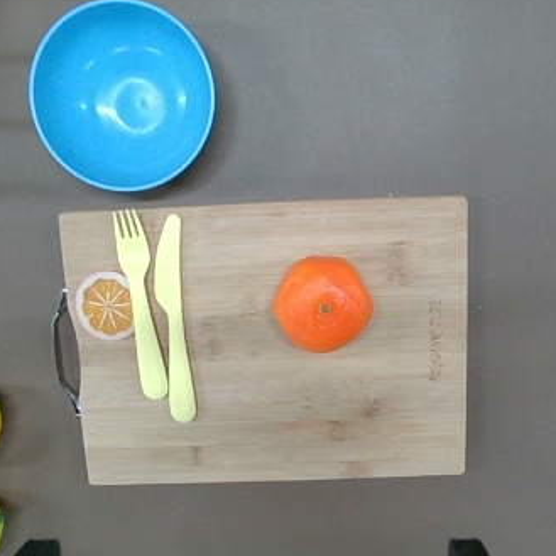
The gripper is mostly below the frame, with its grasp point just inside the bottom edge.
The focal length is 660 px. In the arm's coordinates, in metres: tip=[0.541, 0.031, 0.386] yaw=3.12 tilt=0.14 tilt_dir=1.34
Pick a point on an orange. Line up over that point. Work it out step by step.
Orange: pixel (323, 306)
Going straight down, the gripper lands at: (296, 292)
Gap right in the picture ≈ 0.019 m
Gap up in the picture ≈ -0.010 m
Picture right, in the arm's axes = (cos(yaw), sin(yaw)) = (cos(3.12), sin(3.12)) = (-1.000, 0.022)
Picture up, in the arm's axes = (-sin(yaw), cos(yaw)) = (-0.022, -1.000)
Move = gap right * picture right + gap up * picture up = 0.019 * (-1.000, 0.022) + (-0.010) * (-0.022, -1.000) = (-0.019, 0.010) m
New position = tip + move = (0.541, 0.031) + (-0.019, 0.010) = (0.522, 0.041) m
Length of the move = sqrt((-0.019)^2 + 0.010^2) = 0.021 m
Lined up to begin with (within 0.02 m)? 0.021 >= 0.02, so no
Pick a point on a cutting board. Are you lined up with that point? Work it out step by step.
Cutting board: pixel (372, 408)
Going straight down, the gripper lands at: (296, 292)
Gap right in the picture ≈ 0.060 m
Gap up in the picture ≈ -0.112 m
Picture right, in the arm's axes = (cos(yaw), sin(yaw)) = (cos(3.12), sin(3.12)) = (-1.000, 0.022)
Picture up, in the arm's axes = (-sin(yaw), cos(yaw)) = (-0.022, -1.000)
Move = gap right * picture right + gap up * picture up = 0.060 * (-1.000, 0.022) + (-0.112) * (-0.022, -1.000) = (-0.058, 0.113) m
New position = tip + move = (0.541, 0.031) + (-0.058, 0.113) = (0.483, 0.144) m
Length of the move = sqrt((-0.058)^2 + 0.113^2) = 0.127 m
Lined up (within 0.02 m)? 0.127 >= 0.02, so no
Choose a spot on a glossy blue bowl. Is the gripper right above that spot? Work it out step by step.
Glossy blue bowl: pixel (120, 78)
Going straight down, the gripper lands at: (296, 292)
Gap right in the picture ≈ -0.134 m
Gap up in the picture ≈ 0.159 m
Picture right, in the arm's axes = (cos(yaw), sin(yaw)) = (cos(3.12), sin(3.12)) = (-1.000, 0.022)
Picture up, in the arm's axes = (-sin(yaw), cos(yaw)) = (-0.022, -1.000)
Move = gap right * picture right + gap up * picture up = -0.134 * (-1.000, 0.022) + 0.159 * (-0.022, -1.000) = (0.131, -0.162) m
New position = tip + move = (0.541, 0.031) + (0.131, -0.162) = (0.672, -0.131) m
Length of the move = sqrt(0.131^2 + (-0.162)^2) = 0.208 m
Lined up (within 0.02 m)? 0.208 >= 0.02, so no
